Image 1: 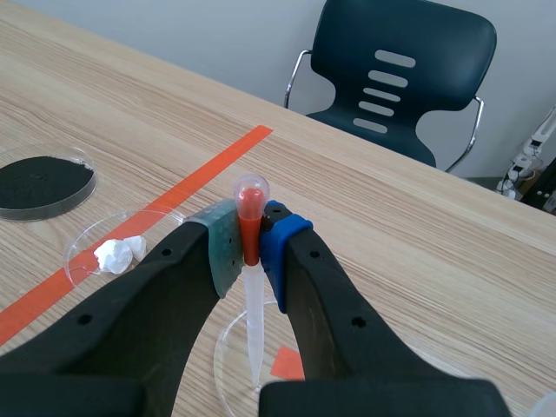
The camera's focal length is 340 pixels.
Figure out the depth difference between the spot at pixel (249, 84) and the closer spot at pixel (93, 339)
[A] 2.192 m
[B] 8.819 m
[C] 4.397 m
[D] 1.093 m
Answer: [D]
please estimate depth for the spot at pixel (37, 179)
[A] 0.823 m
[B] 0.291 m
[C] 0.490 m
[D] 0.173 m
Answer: [B]
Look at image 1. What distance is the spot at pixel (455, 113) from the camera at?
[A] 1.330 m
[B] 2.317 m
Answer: [A]
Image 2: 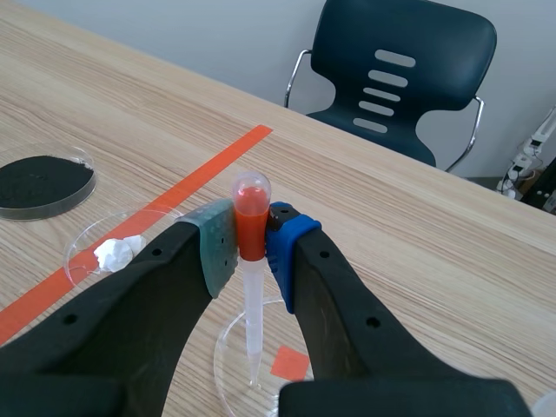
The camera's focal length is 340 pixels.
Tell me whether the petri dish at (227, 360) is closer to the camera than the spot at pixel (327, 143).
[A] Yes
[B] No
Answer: [A]
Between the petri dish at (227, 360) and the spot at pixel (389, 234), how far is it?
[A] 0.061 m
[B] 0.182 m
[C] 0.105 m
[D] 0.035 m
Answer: [B]
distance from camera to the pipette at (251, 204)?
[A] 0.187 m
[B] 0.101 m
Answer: [B]
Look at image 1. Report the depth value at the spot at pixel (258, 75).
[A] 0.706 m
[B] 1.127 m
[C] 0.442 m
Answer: [B]
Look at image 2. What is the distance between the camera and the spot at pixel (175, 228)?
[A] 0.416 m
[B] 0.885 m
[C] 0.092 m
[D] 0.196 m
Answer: [C]
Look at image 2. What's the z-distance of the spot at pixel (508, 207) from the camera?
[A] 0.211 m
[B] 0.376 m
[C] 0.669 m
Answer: [B]
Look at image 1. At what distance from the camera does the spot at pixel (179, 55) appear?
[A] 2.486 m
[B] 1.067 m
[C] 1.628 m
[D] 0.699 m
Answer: [B]
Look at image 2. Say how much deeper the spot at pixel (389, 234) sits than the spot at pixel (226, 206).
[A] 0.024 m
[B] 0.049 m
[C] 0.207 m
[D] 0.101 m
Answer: [C]
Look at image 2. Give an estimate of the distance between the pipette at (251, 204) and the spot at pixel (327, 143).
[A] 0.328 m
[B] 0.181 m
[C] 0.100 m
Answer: [A]
